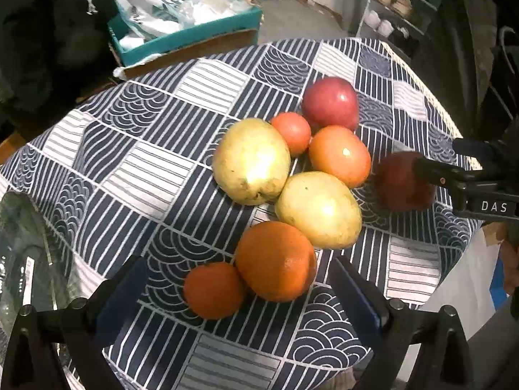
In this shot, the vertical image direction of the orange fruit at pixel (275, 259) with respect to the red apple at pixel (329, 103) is down.
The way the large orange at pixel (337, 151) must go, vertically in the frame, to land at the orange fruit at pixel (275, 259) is down.
